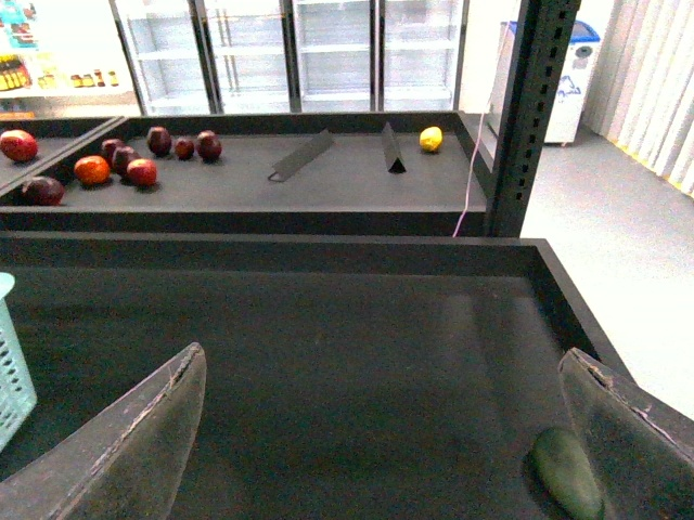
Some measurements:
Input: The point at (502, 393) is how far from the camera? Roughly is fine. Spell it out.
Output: fifty-seven centimetres
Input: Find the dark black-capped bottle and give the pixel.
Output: not in frame
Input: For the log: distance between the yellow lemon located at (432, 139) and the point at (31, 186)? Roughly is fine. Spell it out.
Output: one hundred six centimetres
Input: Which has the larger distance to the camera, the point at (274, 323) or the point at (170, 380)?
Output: the point at (274, 323)
